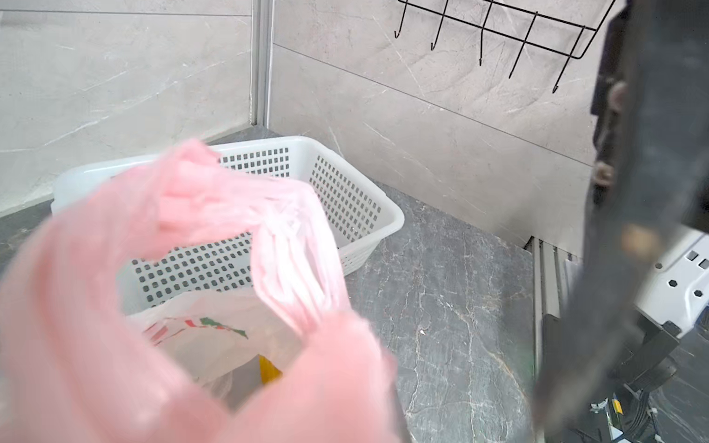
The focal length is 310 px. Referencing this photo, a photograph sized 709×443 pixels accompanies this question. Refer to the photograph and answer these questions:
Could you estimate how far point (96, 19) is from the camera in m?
0.469

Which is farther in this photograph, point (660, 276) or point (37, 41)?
point (37, 41)

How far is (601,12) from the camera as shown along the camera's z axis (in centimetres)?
45.9

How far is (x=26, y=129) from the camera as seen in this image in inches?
17.66

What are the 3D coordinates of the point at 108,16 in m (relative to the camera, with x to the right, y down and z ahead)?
(-0.377, -0.296, 0.481)

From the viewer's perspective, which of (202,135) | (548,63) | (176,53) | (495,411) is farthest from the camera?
(202,135)

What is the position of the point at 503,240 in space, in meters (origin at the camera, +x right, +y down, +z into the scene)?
(0.311, 0.036, 0.639)

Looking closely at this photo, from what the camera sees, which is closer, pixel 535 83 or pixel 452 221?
pixel 535 83

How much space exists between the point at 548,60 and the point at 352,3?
0.399m

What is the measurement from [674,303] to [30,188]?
0.814m

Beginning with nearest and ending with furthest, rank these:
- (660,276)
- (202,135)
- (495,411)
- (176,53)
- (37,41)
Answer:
(660,276) < (495,411) < (37,41) < (176,53) < (202,135)

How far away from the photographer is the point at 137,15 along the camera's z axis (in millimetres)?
514

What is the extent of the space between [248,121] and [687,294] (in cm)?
87.1

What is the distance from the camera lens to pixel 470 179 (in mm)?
684

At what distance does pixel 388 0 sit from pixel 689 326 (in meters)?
0.647

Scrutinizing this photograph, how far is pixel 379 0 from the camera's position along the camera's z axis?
0.608 metres

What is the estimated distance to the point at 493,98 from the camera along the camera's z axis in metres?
0.591

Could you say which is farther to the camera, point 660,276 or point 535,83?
point 535,83

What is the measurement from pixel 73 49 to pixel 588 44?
2.607ft

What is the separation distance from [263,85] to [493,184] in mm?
613

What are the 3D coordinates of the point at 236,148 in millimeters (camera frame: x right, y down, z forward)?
(-183, -109, 492)

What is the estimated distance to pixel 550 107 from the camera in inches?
21.72

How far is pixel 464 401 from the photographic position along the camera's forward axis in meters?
0.374
